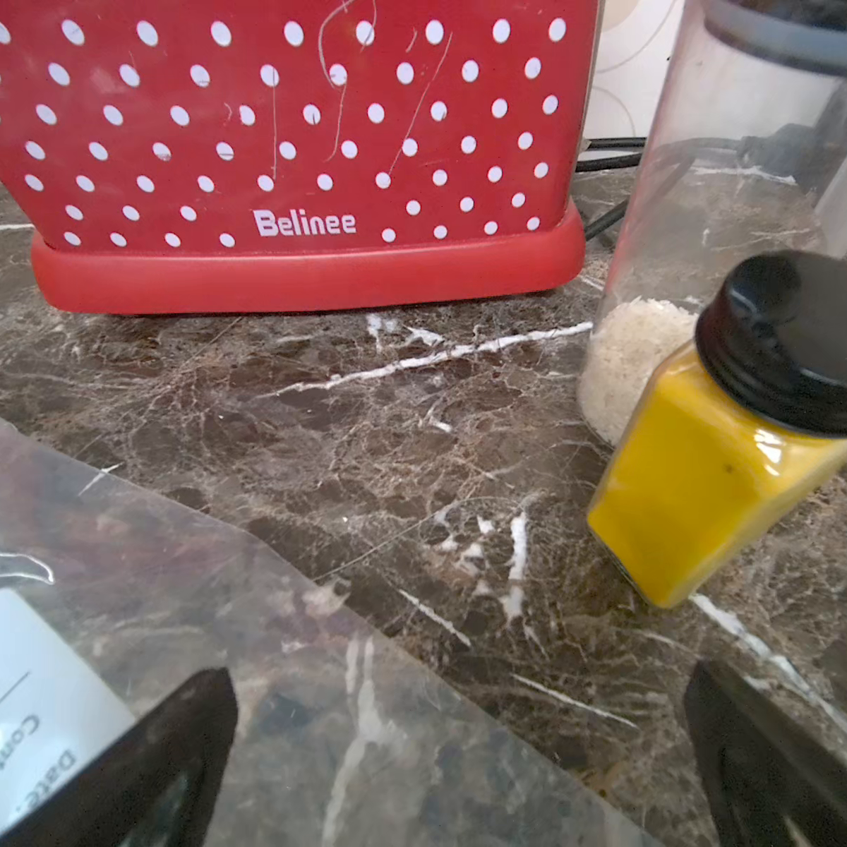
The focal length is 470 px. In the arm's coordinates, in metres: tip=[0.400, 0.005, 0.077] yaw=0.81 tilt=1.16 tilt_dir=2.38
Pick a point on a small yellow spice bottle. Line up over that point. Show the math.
Small yellow spice bottle: pixel (812, 354)
Spot straight below the gripper: (457, 743)
Error right in the picture ≈ 0.068 m
Error up in the picture ≈ 0.047 m
Picture right, in the arm's axes = (cos(yaw), sin(yaw)) = (cos(0.81), sin(0.81)) = (0.689, 0.724)
Picture up, in the arm's axes = (-sin(yaw), cos(yaw)) = (-0.724, 0.689)
Move = error right × picture right + error up × picture up = 0.068 × (0.689, 0.724) + 0.047 × (-0.724, 0.689) = (0.013, 0.082) m
Goal = tip + move = (0.400, 0.005) + (0.013, 0.082) = (0.413, 0.087) m
Length of the move = √(0.013² + 0.082²) = 0.083 m
Lined up already (within 0.02 m)? 0.083 ≥ 0.02, so no
